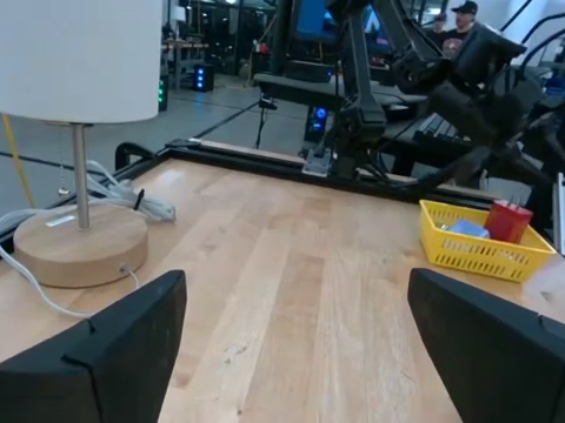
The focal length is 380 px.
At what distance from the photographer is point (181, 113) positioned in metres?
4.401

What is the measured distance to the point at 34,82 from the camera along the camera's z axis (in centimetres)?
29.0

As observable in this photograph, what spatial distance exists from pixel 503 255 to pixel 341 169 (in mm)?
341

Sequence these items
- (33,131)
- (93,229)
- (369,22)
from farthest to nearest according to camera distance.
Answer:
(33,131) > (369,22) > (93,229)

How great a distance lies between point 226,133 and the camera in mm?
3596

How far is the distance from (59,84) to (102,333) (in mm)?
297

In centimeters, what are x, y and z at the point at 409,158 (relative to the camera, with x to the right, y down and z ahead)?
(33.8, -14.4, 104.8)

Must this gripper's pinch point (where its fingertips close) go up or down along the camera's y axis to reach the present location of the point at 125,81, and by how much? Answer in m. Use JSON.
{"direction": "up", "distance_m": 0.132}

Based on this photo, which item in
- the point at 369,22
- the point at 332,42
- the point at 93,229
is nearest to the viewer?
the point at 93,229

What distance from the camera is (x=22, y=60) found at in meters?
0.284

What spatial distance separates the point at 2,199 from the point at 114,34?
2426 millimetres

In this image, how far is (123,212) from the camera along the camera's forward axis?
46.8 cm

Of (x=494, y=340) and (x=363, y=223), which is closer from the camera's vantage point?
(x=494, y=340)

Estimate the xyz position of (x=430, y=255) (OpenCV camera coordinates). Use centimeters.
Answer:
(20.0, 6.0, 53.1)

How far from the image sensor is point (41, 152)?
294.5 centimetres

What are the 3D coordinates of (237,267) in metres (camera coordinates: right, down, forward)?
(-0.055, 0.067, 0.456)

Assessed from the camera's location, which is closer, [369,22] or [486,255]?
[486,255]

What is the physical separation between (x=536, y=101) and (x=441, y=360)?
1.712 feet

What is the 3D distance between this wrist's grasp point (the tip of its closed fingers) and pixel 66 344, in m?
0.062

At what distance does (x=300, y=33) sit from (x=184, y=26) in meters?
4.308

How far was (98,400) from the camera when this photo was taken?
0.060 metres

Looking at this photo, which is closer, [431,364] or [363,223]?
[431,364]

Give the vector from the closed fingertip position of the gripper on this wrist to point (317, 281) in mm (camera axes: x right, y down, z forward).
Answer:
(36, 63, 343)

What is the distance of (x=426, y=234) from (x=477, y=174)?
107 mm

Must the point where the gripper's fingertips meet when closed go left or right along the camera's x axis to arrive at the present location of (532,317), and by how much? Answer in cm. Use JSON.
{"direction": "right", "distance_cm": 4.5}

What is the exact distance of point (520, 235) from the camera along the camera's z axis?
542 millimetres

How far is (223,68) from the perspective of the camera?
5092 mm
